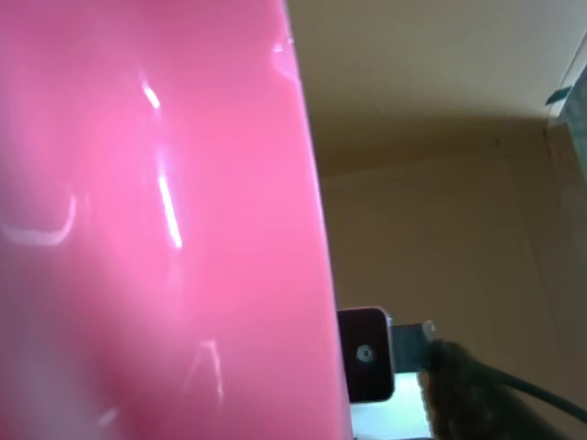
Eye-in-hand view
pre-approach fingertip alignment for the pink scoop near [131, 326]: 0.039m to the left, 0.018m up
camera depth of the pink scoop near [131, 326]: 0.079m
